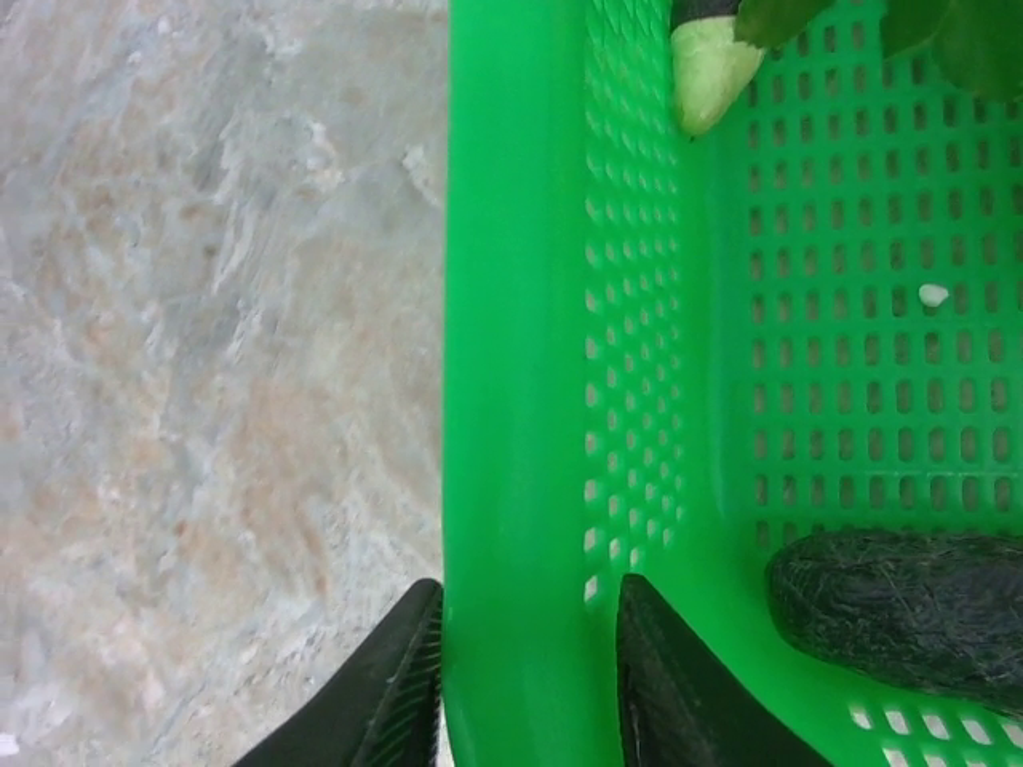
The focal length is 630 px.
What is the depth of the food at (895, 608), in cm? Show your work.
True size: about 3.1 cm
Edges: (893, 683), (899, 533)
Size in pixels = sqrt((899 - 893)^2 + (683 - 533)^2) = 150 px
Distance = focal length * true size / size in pixels = 630 * 3.1 / 150 = 13.0 cm
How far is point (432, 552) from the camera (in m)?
0.18
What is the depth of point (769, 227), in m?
0.15
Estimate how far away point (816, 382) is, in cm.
15.0
